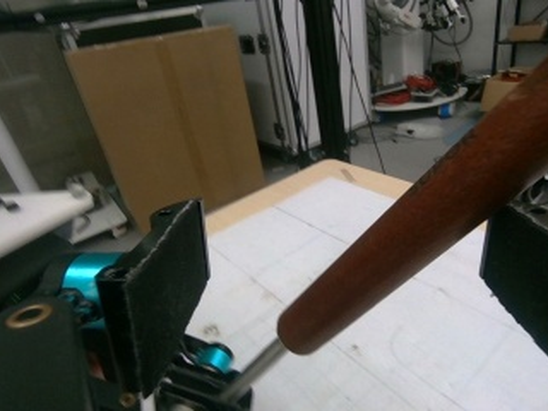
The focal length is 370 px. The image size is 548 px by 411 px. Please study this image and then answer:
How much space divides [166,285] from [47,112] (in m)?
2.739

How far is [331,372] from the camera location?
332 mm

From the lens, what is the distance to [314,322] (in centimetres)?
11.8

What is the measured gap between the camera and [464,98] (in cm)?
302.5

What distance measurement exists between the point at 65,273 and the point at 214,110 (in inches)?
80.30

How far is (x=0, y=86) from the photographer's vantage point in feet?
7.344

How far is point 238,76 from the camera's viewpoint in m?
2.032

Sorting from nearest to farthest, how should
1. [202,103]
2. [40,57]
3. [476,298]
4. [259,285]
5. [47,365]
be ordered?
[47,365]
[476,298]
[259,285]
[202,103]
[40,57]

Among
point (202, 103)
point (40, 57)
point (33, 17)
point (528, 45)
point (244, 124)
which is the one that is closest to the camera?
point (33, 17)

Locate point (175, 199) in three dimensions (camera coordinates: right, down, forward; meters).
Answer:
(-0.538, -0.033, 2.112)

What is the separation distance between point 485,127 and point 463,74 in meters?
3.642

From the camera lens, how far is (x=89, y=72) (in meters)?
1.723

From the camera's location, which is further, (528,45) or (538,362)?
(528,45)

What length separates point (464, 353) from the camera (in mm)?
318

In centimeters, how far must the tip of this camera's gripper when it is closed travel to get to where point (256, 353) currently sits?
29.6

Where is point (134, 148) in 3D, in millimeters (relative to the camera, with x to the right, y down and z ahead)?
(-692, -287, 1925)

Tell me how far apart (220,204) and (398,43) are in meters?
1.939

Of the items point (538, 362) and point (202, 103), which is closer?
point (538, 362)

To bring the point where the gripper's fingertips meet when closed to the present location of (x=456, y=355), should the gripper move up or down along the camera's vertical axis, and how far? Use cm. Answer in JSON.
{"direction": "down", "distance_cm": 12.8}

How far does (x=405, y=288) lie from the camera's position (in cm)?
40.3

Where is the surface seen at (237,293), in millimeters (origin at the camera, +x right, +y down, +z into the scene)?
(-43, 106, 454)

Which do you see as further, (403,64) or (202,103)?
(403,64)

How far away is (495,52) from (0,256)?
11.218ft

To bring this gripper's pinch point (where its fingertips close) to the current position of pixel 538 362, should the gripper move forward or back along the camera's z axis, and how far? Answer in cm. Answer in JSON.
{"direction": "forward", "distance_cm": 18.4}

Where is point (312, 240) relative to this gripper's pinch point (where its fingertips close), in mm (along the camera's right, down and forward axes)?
(36, 43, 410)

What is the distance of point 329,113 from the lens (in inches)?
59.01

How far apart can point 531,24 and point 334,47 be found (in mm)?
2093
